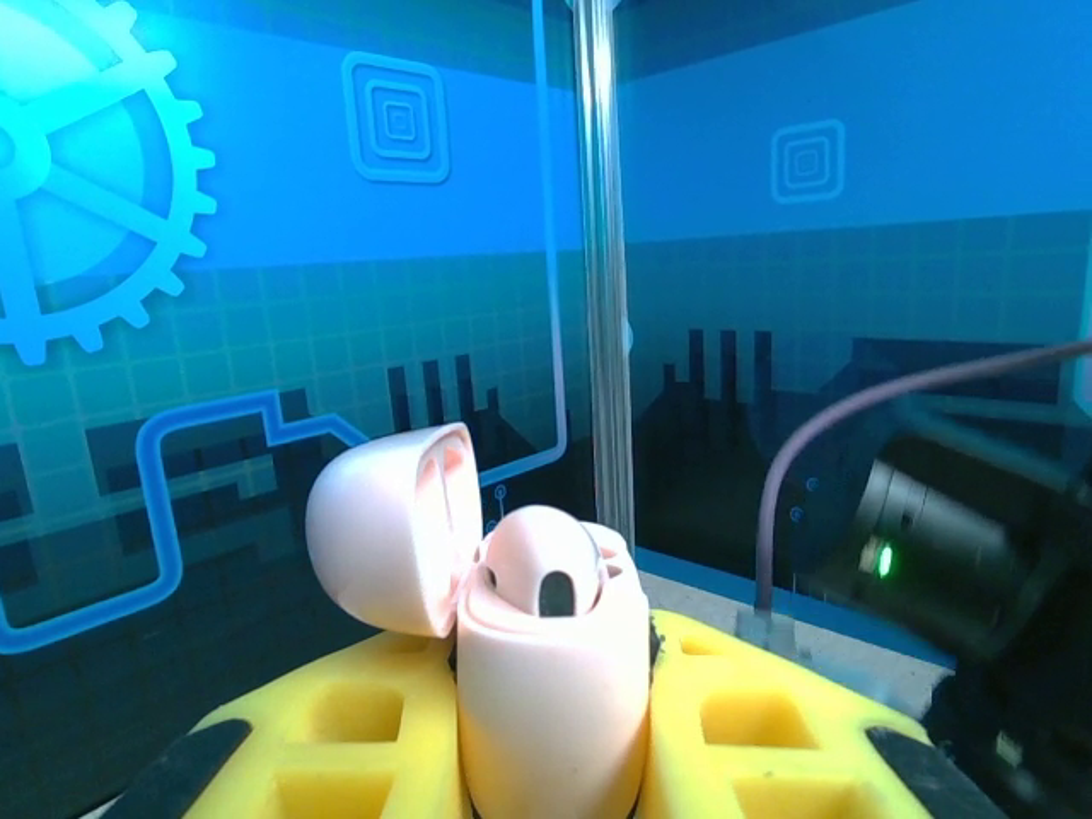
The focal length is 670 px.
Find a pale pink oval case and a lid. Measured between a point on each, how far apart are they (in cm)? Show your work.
Pale pink oval case: at (540, 598), depth ≈ 6.7 cm
Lid: at (396, 504), depth ≈ 7.0 cm
Offset across the image ≈ 1.8 cm
Depth offset = 7.0 - 6.7 = 0.3 cm
Straight-line distance = sqrt(offset across the image^2 + depth offset^2) = sqrt(1.8^2 + 0.3^2) = 1.8 cm
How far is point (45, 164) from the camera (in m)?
0.46
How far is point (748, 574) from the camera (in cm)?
82.4
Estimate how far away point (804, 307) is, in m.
0.71
